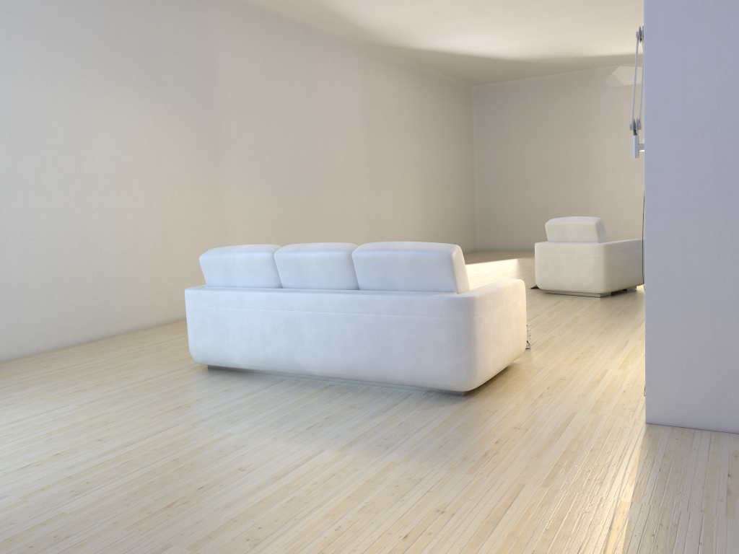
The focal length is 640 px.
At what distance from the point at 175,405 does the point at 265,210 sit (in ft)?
14.7

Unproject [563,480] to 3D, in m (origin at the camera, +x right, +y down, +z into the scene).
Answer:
(0.73, 0.77, 2.41)

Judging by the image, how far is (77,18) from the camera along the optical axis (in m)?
5.59

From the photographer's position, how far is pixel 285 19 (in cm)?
815

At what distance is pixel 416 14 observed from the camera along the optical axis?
27.9 feet

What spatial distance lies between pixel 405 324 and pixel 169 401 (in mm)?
1450

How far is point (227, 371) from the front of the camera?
4375 mm

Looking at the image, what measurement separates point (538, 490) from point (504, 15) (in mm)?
7814

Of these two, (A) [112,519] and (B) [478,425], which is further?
(B) [478,425]

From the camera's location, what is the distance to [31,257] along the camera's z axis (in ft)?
17.2

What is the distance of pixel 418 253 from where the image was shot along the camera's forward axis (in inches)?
139

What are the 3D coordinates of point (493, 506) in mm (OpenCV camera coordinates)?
(435, 801, 2237)

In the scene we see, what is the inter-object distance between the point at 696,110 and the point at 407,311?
1.69 meters

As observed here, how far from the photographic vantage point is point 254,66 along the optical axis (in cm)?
763

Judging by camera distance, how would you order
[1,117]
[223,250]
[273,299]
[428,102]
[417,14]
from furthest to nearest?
1. [428,102]
2. [417,14]
3. [1,117]
4. [223,250]
5. [273,299]

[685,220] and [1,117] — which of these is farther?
[1,117]

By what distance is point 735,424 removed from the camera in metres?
2.79

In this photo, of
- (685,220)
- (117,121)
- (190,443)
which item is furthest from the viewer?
(117,121)

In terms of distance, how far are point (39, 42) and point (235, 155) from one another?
8.04 ft

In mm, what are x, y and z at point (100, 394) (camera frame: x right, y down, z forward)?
(-1659, 724, 3949)

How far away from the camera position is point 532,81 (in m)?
13.2

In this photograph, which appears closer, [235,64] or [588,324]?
[588,324]

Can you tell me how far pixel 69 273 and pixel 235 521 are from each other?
4.04m
